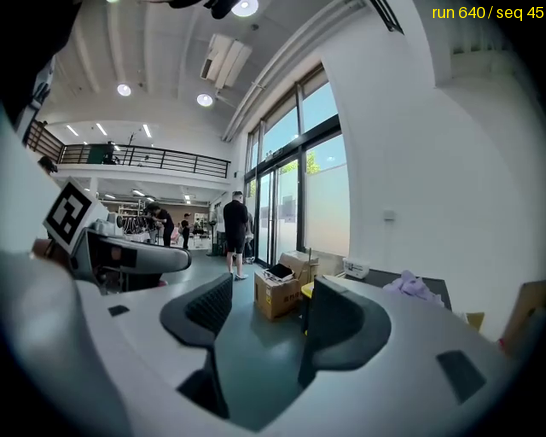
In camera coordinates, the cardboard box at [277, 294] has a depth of 4.0 feet.
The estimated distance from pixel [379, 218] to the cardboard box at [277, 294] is 4.1 feet.
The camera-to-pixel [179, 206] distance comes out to 16.2 feet.
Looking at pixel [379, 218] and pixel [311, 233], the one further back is pixel [311, 233].
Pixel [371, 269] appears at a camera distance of 2.3 feet.
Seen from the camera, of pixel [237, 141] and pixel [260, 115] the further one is pixel [237, 141].
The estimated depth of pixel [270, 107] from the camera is 10.4 feet.
